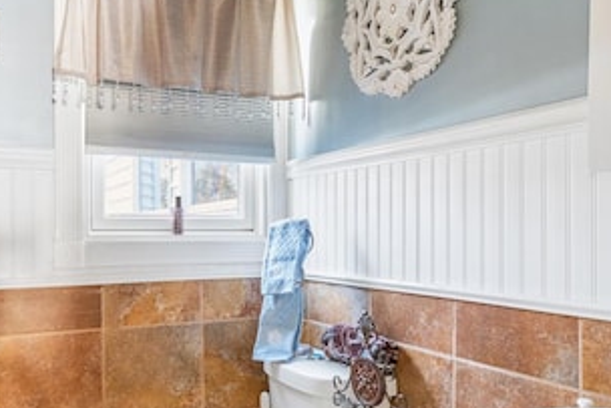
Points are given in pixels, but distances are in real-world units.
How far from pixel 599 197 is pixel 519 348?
0.33 m

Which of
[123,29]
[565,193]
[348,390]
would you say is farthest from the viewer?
[123,29]

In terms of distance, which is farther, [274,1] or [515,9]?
[274,1]

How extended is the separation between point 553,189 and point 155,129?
3.78 feet

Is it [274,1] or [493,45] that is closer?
[493,45]

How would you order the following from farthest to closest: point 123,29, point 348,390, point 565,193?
point 123,29 → point 348,390 → point 565,193

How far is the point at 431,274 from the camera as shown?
53.7 inches

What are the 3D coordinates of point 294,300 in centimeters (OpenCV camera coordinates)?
(-4, 28, 164)

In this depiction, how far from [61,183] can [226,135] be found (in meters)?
0.55

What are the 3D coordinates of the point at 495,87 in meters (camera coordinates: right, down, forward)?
(0.39, -0.24, 1.25)

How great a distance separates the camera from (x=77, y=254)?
1.58 meters

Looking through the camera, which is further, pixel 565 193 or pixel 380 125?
pixel 380 125

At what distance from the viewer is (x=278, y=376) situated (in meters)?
1.60

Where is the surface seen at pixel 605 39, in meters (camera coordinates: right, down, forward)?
(0.51, -0.28, 1.04)

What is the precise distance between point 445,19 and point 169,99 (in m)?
0.86

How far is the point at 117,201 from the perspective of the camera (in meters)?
1.76

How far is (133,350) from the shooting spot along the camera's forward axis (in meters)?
1.63

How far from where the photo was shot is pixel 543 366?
1108 mm

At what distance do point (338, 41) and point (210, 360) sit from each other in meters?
1.06

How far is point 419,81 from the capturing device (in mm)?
1424

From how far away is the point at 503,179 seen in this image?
47.9 inches

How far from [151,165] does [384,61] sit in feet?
2.66

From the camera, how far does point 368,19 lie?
1.58 meters
